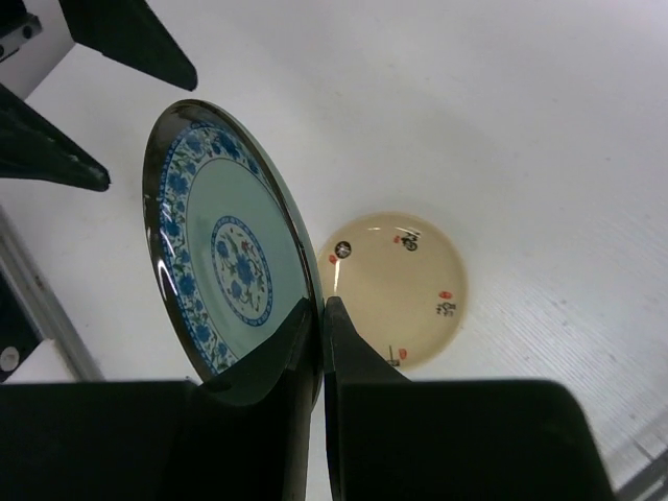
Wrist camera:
Along the viewing direction, how far away is the teal-blue patterned plate located at (x=224, y=240), in metres? -> 0.200 meters
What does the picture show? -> A black gripper holds a blue floral-patterned plate above a white surface, where a cream plate with small red and dark markings lies.
Please report the distance between the lens and the cream plate located at (x=401, y=286). Measure in metres. -> 0.396 meters
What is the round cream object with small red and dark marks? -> It is a plate.
Would you say the point at (x=286, y=242) lies more than 0.4 meters from where the camera is? Yes or no? -> no
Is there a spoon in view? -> No, there is no spoon in view.
